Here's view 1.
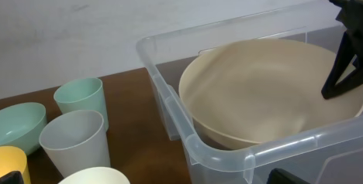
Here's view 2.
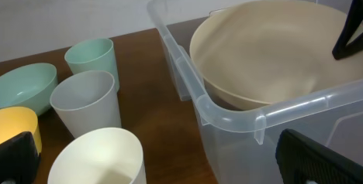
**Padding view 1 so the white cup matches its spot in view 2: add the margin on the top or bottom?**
Bottom

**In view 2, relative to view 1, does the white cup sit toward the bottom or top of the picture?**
Top

